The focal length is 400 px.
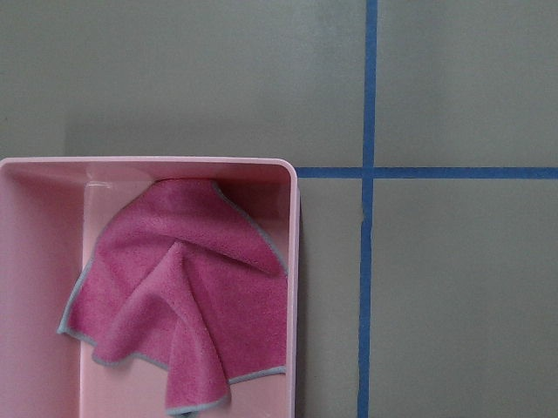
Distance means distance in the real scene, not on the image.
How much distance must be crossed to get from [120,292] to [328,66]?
0.997 feet

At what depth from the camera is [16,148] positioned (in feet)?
1.42

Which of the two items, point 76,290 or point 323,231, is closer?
point 323,231

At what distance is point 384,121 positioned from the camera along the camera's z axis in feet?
1.24

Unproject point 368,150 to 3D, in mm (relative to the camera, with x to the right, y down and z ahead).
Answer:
(83, -54, 379)

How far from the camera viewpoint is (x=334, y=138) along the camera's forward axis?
383 millimetres

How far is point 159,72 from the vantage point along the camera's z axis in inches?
16.13

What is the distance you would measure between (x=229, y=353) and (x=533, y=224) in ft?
0.99

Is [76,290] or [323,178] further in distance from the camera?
[76,290]

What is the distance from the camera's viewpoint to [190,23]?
1.329 feet

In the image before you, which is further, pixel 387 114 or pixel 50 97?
pixel 50 97

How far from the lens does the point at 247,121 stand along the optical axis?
1.301 feet

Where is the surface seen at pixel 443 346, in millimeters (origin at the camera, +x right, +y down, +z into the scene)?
(149, 127, 368)

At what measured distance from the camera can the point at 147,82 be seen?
41.2 cm

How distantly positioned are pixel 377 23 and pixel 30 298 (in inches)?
15.86

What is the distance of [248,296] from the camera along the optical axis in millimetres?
389

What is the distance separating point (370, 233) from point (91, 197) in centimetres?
28.7

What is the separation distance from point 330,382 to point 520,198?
243 millimetres

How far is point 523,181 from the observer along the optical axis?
1.177 ft

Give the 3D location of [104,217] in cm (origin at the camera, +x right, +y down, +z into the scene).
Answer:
(-18.3, 1.0, 41.9)

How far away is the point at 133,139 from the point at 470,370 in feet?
1.29
